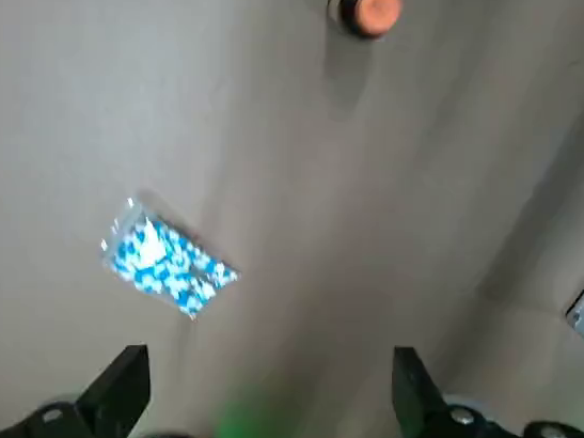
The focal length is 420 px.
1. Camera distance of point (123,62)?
Approx. 374 millimetres
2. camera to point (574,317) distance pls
Approx. 551 millimetres
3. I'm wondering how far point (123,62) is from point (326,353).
Approx. 422 millimetres
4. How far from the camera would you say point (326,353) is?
Approx. 560 millimetres
